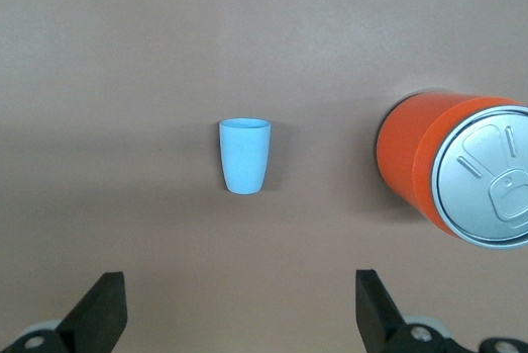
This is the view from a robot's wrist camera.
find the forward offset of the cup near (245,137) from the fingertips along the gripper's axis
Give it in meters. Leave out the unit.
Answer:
0.41
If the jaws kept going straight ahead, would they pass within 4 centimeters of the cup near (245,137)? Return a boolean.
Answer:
true
